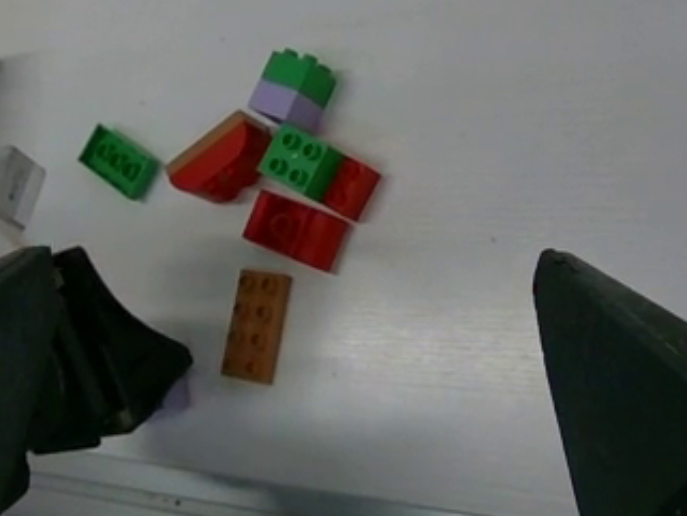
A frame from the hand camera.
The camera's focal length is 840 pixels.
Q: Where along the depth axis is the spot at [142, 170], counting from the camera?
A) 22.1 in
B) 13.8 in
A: A
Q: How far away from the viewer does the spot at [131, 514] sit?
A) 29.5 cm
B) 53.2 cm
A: B
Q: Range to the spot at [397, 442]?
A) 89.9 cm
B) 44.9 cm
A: B
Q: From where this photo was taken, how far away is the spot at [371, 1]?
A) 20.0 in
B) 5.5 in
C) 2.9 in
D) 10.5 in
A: A
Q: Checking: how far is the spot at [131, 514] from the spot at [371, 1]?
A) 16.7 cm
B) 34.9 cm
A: B
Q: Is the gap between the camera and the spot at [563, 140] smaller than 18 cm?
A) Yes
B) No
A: B
